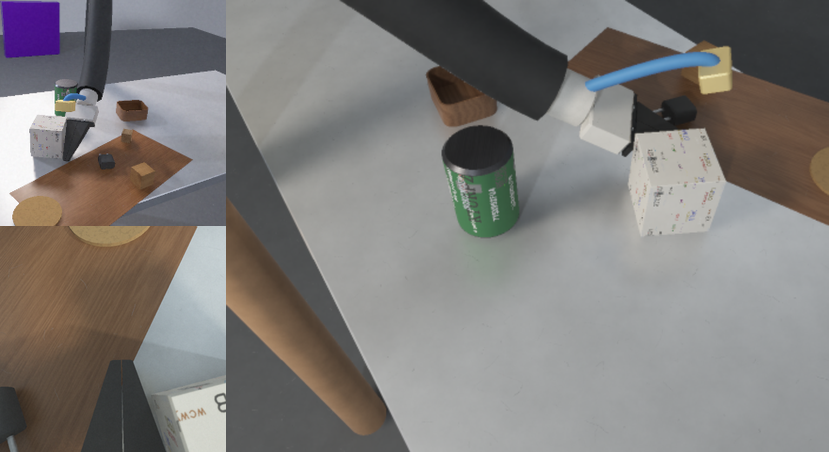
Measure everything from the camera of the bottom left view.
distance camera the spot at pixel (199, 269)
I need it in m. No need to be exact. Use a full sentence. The spot at pixel (199, 269) is at a depth of 0.15 m.
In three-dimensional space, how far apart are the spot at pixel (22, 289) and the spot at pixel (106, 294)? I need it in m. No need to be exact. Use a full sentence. The spot at pixel (106, 294) lies at a distance from the spot at pixel (22, 289) of about 0.08 m.
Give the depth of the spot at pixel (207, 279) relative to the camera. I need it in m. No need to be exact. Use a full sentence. The scene depth at the spot at pixel (207, 279) is 0.15 m.
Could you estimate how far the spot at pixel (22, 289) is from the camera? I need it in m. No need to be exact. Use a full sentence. The photo places the spot at pixel (22, 289) at a depth of 0.18 m.
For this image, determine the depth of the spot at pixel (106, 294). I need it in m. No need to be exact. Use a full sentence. The spot at pixel (106, 294) is at a depth of 0.16 m.
